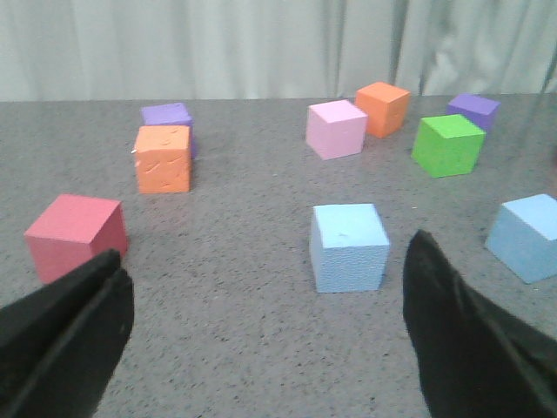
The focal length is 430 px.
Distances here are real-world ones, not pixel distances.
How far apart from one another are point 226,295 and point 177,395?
99mm

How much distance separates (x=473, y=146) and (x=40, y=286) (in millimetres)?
528

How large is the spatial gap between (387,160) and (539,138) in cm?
27.3

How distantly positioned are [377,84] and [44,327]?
2.218ft

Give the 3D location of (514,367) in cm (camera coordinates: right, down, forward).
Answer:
(3.7, 2.8, 6.7)

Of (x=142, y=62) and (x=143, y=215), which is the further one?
(x=142, y=62)

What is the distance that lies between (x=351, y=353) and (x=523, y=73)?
2.368 ft

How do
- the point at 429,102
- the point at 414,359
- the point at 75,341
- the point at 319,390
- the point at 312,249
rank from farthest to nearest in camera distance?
the point at 429,102 → the point at 312,249 → the point at 414,359 → the point at 319,390 → the point at 75,341

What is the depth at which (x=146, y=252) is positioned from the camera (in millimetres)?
444

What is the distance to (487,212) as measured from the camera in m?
0.521

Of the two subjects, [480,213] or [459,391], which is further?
[480,213]

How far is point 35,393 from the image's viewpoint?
0.218ft

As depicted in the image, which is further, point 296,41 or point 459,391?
point 296,41

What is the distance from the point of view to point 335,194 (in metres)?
0.540

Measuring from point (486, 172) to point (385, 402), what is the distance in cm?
38.8

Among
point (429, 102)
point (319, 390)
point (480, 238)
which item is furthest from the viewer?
point (429, 102)

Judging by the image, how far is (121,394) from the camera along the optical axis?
1.051ft

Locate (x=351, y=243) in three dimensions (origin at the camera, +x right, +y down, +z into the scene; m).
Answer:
(0.064, 0.048, 0.379)

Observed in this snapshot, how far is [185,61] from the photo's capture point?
73.5 centimetres

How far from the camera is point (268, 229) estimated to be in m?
0.480

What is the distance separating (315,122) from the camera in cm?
60.9

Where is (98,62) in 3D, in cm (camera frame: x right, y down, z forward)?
(-30.1, -21.3, 71.9)

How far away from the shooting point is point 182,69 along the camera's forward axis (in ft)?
2.433
